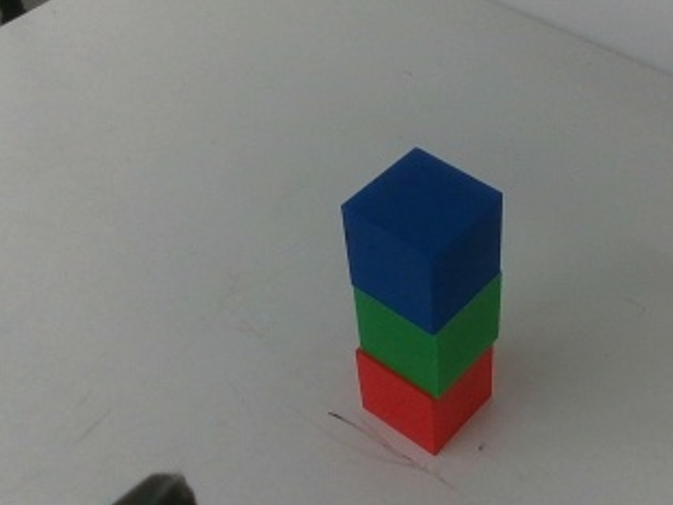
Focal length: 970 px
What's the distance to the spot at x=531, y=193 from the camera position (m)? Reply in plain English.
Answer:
From the lens, the spot at x=531, y=193 is about 0.617 metres away.
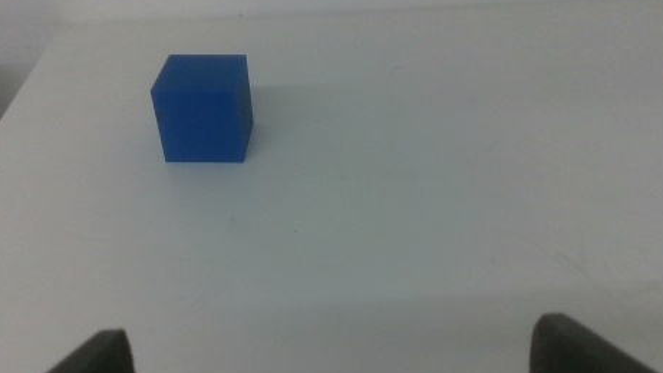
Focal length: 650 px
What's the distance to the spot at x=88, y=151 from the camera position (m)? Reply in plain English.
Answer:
From the lens, the spot at x=88, y=151 is about 0.416 metres away.
